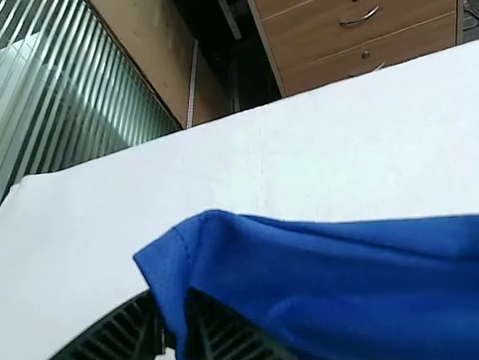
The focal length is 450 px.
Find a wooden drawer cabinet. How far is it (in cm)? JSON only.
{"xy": [363, 28], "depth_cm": 119.7}
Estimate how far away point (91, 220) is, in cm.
57.9
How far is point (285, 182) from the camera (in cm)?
49.0
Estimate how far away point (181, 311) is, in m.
0.122
